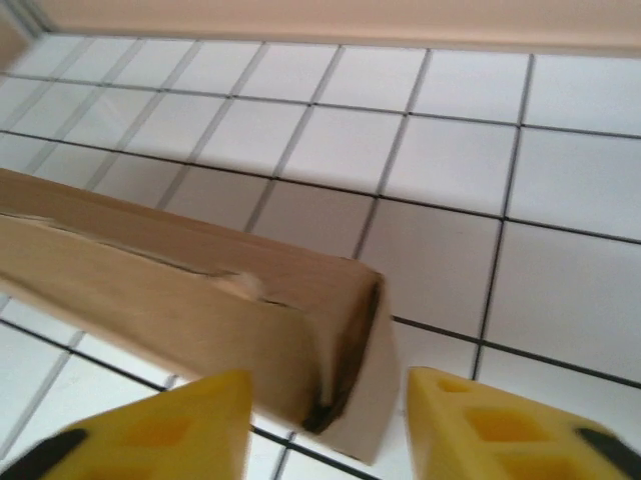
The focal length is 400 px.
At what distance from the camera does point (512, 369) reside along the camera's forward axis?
24.7 centimetres

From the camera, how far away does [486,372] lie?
0.817 ft

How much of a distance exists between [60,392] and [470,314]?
310 millimetres

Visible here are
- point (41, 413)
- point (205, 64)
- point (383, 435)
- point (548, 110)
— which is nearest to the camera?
point (383, 435)

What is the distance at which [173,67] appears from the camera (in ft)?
1.633

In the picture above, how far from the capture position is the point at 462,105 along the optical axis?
36.7 cm

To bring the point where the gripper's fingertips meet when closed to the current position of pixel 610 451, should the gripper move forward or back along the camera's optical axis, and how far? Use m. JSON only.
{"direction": "back", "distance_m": 0.037}

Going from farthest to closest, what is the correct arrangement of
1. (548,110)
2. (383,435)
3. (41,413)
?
(548,110), (41,413), (383,435)

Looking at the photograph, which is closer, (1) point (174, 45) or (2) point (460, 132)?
(2) point (460, 132)

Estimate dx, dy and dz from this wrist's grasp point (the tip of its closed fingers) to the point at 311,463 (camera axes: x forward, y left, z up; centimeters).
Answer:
(14.9, 0.7, -10.1)

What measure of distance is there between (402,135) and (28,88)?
0.526 metres

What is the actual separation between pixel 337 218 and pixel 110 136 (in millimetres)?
300

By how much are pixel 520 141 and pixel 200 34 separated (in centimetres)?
43.0

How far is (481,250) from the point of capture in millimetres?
291

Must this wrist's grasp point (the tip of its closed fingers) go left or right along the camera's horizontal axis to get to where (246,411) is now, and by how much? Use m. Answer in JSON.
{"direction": "left", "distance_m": 0.018}

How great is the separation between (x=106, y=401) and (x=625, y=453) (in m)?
0.319

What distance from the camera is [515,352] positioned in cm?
25.1

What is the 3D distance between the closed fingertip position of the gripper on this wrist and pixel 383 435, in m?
0.172

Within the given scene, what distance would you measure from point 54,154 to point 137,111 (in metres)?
0.107

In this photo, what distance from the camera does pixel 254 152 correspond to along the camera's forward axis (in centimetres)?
39.0

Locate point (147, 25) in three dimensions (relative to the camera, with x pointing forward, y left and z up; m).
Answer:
(0.567, 0.250, 0.317)

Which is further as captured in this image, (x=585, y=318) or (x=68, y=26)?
(x=68, y=26)

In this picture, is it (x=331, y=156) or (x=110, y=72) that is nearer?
(x=331, y=156)

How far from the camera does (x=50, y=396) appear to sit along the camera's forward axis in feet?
0.982

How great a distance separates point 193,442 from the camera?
0.060 meters

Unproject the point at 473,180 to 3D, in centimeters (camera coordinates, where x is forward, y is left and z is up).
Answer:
(32.4, -12.6, 5.2)

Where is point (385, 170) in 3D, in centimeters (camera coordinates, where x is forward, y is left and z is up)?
(34.6, -5.7, 6.5)
